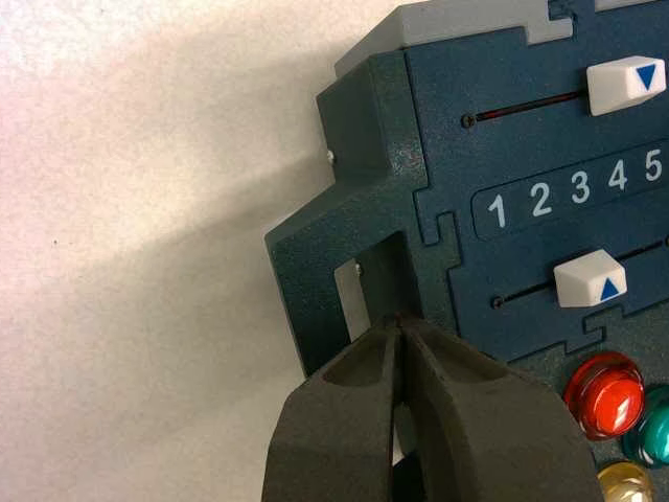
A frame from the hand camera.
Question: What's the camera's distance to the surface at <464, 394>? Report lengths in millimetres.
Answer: 81

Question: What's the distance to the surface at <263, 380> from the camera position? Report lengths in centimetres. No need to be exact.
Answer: 22

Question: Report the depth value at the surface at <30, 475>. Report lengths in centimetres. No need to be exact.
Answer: 21

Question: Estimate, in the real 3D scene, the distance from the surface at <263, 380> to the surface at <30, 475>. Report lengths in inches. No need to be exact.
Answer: 4

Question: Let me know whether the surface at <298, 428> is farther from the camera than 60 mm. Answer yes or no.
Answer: Yes

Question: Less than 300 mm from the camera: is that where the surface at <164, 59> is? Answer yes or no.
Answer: Yes

